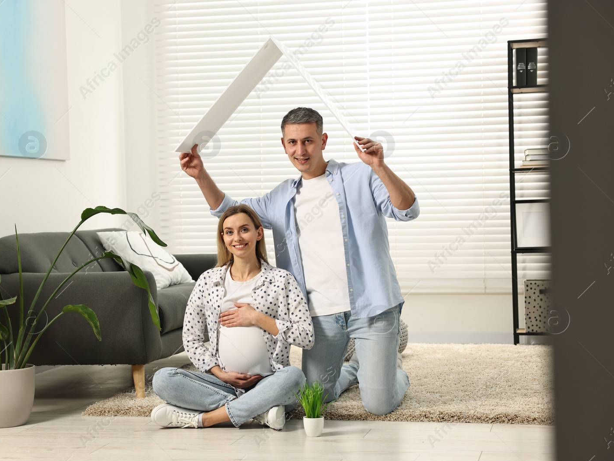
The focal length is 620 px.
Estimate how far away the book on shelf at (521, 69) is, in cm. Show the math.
Endpoints: (521, 47), (520, 86)
Physical size ≈ 23.5 cm
Size in pixels = √((521 - 520)² + (86 - 47)²) = 39 px
Distance = focal length · physical size / size in pixels = 620 · 23.5 / 39 = 373.6 cm
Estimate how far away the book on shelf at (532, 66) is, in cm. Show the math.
Endpoints: (532, 47), (532, 85)
Physical size ≈ 23.5 cm
Size in pixels = 85 - 47 = 38 px
Distance = focal length · physical size / size in pixels = 620 · 23.5 / 38 = 383.4 cm
